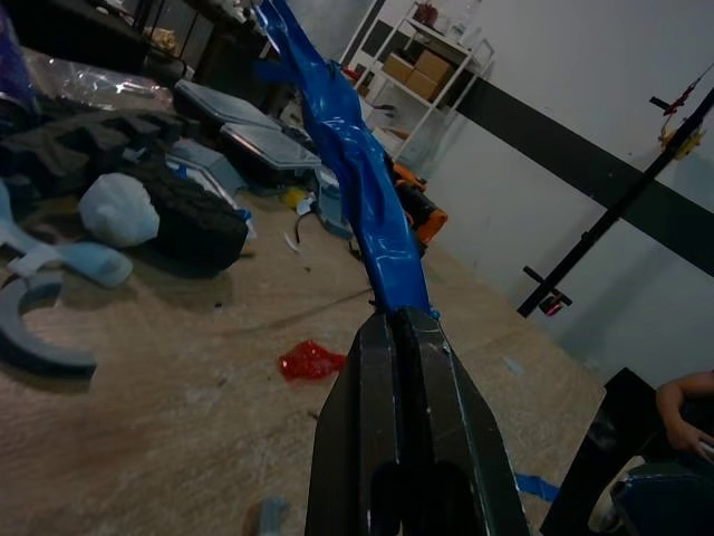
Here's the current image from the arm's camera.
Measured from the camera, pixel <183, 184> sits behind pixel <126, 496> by 17 cm.
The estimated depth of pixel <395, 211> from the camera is 13 cm.
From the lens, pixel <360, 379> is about 8 cm away.
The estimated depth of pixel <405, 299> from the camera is 12 cm.
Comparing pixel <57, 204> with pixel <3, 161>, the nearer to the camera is pixel <3, 161>.
